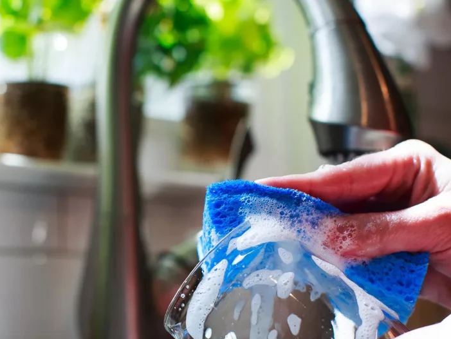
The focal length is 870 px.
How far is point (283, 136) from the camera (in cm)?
113.2
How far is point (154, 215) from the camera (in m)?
0.965
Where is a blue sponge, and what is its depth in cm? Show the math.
Position in the image: (311, 209)
Edges: (208, 192), (421, 287)
Span in pixels = sqrt((421 - 208)^2 + (287 - 192)^2) = 233 px
Actual span ≈ 11.0 cm
Depth = focal length * actual span / span in pixels = 870 * 11.0 / 233 = 41.1 cm
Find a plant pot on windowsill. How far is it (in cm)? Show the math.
Position in the image: (211, 124)
Edges: (198, 168), (224, 81)
Span in pixels = sqrt((224 - 198)^2 + (168 - 81)^2) = 91 px
Actual span ≈ 10.0 cm
Depth = focal length * actual span / span in pixels = 870 * 10.0 / 91 = 95.6 cm
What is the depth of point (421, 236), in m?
0.426
